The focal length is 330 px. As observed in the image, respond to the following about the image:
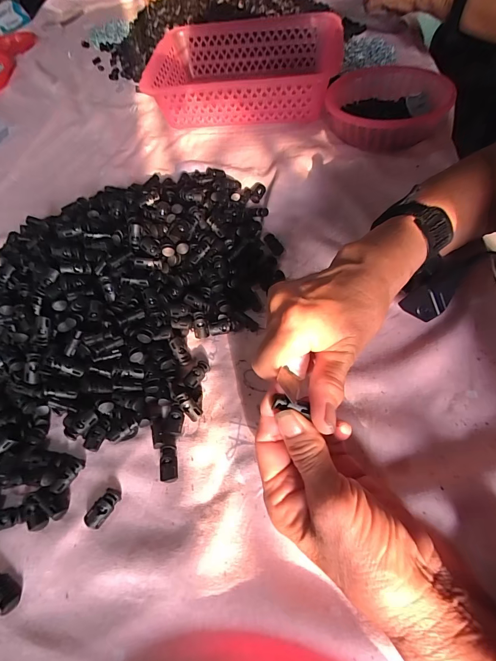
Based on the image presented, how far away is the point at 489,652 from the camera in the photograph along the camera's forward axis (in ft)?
0.497

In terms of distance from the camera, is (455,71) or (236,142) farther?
(455,71)

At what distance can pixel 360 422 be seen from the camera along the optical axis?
264 millimetres

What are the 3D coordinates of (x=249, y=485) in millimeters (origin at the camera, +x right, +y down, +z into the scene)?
(1, 119, 250)

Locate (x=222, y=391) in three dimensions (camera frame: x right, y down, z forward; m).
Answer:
(-0.023, 0.055, 0.294)

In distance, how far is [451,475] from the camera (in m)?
0.229

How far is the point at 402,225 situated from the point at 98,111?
0.632 meters

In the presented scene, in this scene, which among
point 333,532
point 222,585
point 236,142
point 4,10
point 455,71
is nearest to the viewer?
point 333,532

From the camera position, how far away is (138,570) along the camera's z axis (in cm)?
22.3

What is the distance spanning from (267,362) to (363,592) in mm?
130

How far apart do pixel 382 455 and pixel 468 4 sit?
2.218ft

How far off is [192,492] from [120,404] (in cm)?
9.5

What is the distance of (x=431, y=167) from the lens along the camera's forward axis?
0.432m

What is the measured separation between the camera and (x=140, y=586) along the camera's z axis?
8.60 inches

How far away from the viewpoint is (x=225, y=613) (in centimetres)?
20.6

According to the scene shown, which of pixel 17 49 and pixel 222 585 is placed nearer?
pixel 222 585

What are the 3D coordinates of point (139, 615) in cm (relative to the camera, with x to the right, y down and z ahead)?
(-7.0, 18.5, 21.1)

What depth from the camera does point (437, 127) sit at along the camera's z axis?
17.81 inches

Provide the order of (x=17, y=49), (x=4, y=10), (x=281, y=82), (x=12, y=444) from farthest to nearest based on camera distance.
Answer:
(x=4, y=10) > (x=17, y=49) > (x=281, y=82) > (x=12, y=444)

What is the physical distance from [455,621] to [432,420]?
0.134 m

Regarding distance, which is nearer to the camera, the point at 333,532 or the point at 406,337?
the point at 333,532

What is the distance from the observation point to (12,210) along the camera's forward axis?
1.569ft

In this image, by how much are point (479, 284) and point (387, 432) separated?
0.596 feet
